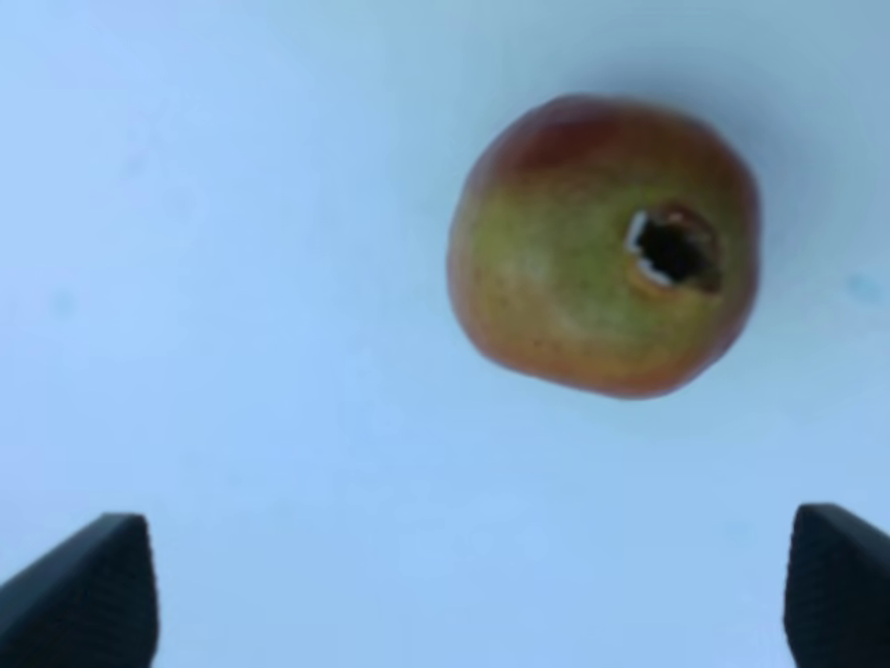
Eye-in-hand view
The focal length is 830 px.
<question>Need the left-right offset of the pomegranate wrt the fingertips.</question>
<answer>0.031 meters right</answer>
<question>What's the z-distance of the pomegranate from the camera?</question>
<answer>0.179 meters</answer>
